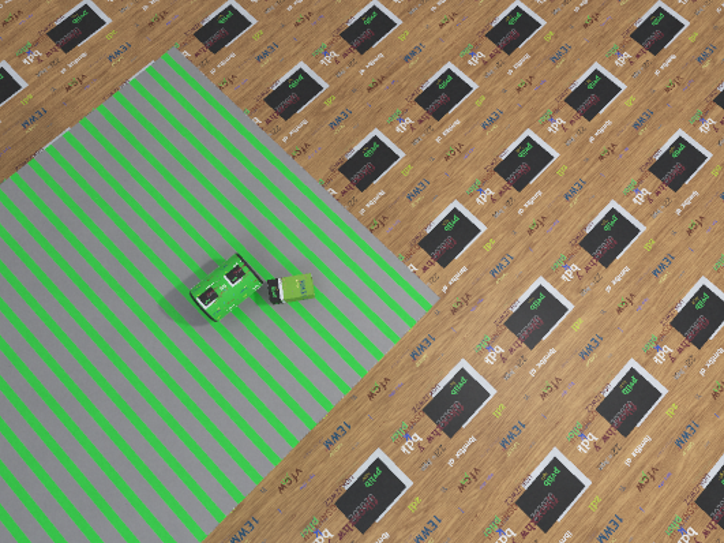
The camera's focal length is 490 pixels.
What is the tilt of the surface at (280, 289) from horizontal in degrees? 0
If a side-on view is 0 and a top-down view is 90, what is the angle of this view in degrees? 75
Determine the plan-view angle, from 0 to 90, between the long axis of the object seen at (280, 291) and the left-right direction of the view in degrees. 9
